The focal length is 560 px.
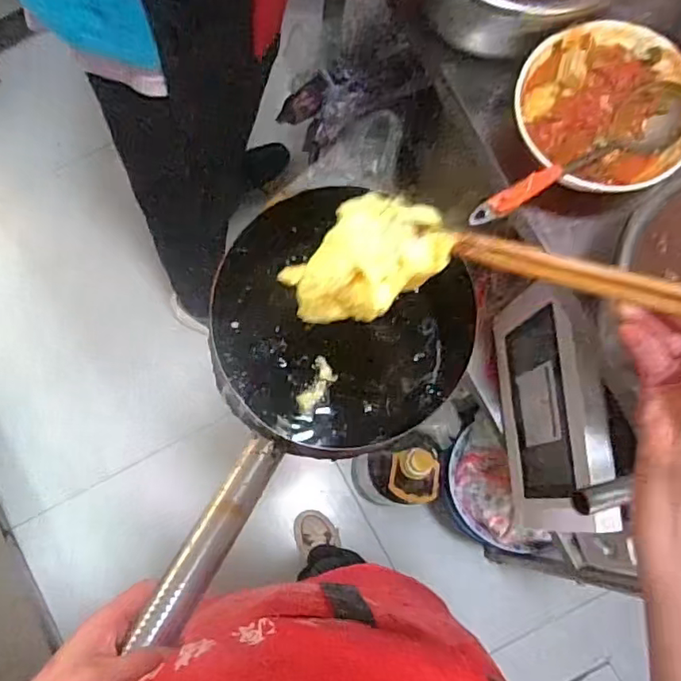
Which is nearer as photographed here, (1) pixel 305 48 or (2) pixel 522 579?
(1) pixel 305 48

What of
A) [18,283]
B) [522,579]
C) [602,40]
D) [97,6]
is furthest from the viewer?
[18,283]

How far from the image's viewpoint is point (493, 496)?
1.121 m

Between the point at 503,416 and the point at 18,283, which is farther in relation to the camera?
the point at 18,283

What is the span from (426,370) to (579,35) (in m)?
0.436

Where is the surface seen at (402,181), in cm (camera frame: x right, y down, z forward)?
(9.0, -25.0, 105.0)

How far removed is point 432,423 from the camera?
114.5 cm

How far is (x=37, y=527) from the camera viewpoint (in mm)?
1249

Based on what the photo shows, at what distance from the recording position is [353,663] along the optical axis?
250mm

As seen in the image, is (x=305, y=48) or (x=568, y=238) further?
(x=305, y=48)

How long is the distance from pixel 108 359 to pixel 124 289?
191 millimetres

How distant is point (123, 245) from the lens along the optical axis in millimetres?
1512

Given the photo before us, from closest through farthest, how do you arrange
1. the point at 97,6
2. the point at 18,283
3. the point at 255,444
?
1. the point at 255,444
2. the point at 97,6
3. the point at 18,283

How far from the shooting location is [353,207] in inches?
14.23

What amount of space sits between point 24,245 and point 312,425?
1.407 meters

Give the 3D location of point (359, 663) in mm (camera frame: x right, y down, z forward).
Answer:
(10, 155, 250)

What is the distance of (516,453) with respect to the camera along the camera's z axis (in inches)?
37.27

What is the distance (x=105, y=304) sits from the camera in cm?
146.6

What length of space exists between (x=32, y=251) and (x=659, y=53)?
1422mm

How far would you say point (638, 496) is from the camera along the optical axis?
0.356 m

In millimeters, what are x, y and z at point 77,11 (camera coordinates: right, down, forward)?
(-290, -344, 647)

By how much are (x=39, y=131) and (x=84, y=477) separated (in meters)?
0.950

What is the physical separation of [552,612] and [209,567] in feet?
3.839
